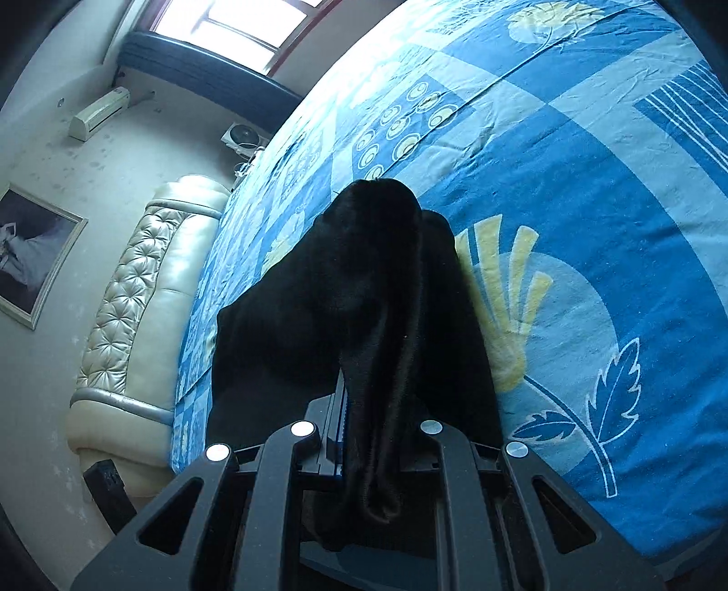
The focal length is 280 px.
**Please give distance of the spot at x=539, y=364 from the spot at x=408, y=207. I need it in inches.**
3.5 in

**whats closer to the camera the spot at x=433, y=162 or the spot at x=439, y=469**
The spot at x=439, y=469

**How far off is the spot at x=243, y=288 from the spot at x=439, y=469, in inches?**
19.2 in

**Guess how far the spot at x=198, y=336 is from the lens. I need it in inches.**
33.1 in

